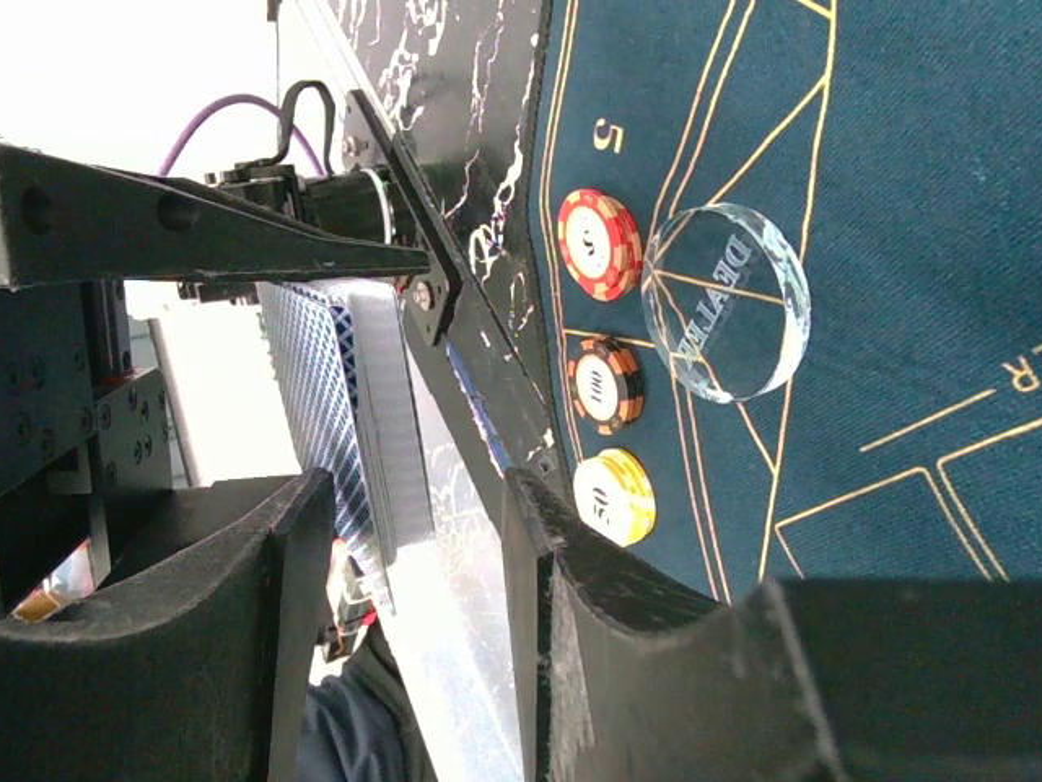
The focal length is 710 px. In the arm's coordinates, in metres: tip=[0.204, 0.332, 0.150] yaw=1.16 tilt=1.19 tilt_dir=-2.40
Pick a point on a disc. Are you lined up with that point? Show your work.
Disc: at (595, 227)
Where the gripper would land if it went straight down: (840, 373)
Gap right in the image ≈ -0.104 m
Gap up in the image ≈ 0.018 m
Image right, in the arm's axes = (cos(yaw), sin(yaw)) = (cos(1.16), sin(1.16)) = (0.399, 0.917)
Image up, in the arm's axes = (-sin(yaw), cos(yaw)) = (-0.917, 0.399)
Move = gap right × image right + gap up × image up = -0.104 × (0.399, 0.917) + 0.018 × (-0.917, 0.399) = (-0.058, -0.088) m
Goal = tip + move = (0.204, 0.332) + (-0.058, -0.088) = (0.146, 0.244) m
Length of the move = √((-0.058)² + (-0.088)²) = 0.105 m
Lined up (within 0.02 m)? 0.105 ≥ 0.02, so no
